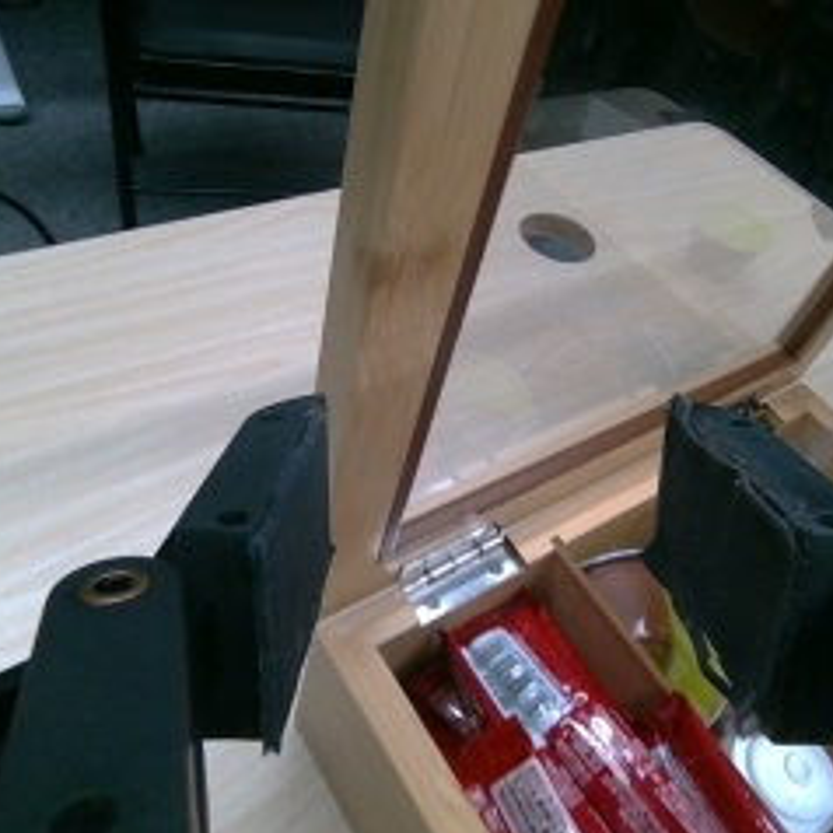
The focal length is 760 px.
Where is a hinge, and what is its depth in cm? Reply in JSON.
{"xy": [442, 579], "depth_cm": 22.2}
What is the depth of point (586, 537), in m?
0.245
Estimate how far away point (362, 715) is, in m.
0.195
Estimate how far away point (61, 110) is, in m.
1.507
